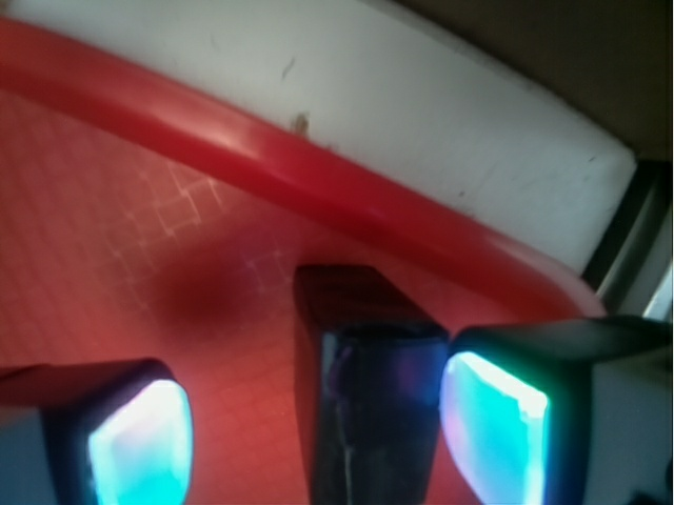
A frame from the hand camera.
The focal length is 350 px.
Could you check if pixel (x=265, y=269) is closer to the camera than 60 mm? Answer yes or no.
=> No.
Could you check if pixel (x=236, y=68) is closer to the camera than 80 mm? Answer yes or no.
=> No.
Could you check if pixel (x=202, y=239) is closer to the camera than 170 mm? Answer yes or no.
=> Yes.
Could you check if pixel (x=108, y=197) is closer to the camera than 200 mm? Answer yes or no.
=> Yes.
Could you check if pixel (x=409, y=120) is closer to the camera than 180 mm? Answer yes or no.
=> Yes.
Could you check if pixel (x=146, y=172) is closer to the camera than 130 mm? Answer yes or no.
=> Yes.
